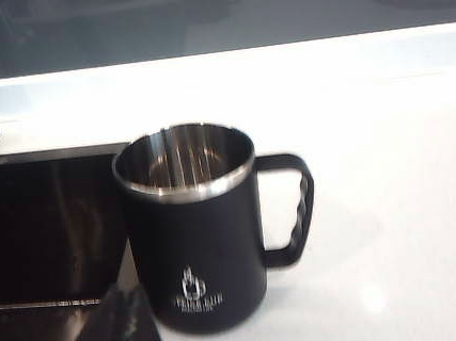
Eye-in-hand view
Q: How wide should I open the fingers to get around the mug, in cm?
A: approx. 10.9 cm
